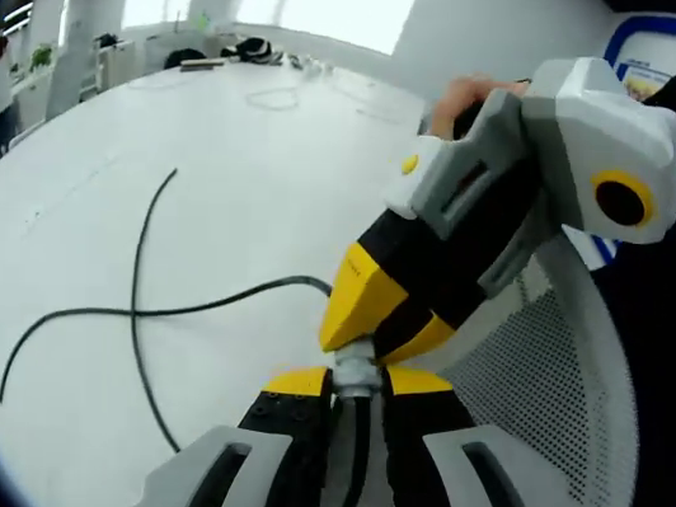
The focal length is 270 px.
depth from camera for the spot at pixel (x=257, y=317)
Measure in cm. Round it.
It's 29 centimetres away.

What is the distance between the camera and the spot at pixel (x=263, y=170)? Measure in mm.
Close to 480 millimetres.

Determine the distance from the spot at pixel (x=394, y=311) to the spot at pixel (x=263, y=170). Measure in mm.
~444 millimetres

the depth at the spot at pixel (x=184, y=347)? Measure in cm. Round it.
Depth: 24 centimetres.

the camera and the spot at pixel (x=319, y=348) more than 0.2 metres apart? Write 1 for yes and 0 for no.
1

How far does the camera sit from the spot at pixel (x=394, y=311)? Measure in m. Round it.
About 0.11 metres from the camera.

